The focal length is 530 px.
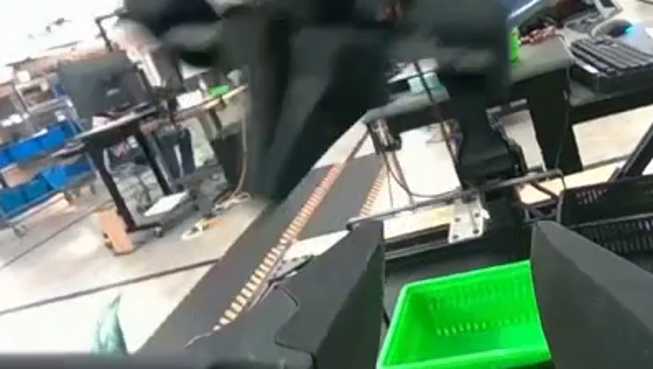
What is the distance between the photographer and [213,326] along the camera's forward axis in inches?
103.43

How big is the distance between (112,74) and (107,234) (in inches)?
47.64

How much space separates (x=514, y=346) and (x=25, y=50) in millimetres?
5417

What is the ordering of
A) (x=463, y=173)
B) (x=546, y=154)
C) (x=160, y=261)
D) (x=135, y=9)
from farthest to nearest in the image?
(x=160, y=261)
(x=546, y=154)
(x=463, y=173)
(x=135, y=9)

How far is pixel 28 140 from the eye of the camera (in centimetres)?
509.3

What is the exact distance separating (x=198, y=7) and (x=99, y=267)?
13.892ft

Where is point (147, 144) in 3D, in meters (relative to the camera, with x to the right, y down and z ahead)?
(-1.427, -0.337, 4.584)

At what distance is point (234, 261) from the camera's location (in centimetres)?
328.1

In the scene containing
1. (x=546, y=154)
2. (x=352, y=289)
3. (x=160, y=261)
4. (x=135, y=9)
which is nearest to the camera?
(x=352, y=289)

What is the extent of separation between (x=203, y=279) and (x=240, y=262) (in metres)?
0.223

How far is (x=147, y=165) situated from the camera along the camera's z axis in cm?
482.2

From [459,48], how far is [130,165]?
4853 mm

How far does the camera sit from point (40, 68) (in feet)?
16.379

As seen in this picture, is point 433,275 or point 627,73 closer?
point 433,275

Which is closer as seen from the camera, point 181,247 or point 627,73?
point 627,73

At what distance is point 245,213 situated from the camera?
13.399ft

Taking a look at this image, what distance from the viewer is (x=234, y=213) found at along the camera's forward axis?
164.52 inches

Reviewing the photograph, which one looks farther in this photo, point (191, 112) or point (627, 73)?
point (191, 112)

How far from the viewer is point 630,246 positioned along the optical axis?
0.562 meters

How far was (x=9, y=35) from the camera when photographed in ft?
15.964

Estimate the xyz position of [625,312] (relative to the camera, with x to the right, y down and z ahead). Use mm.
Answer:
(38, 17, 64)

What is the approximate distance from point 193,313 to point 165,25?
2.753 m

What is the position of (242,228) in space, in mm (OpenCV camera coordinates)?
(-556, 293, 3825)
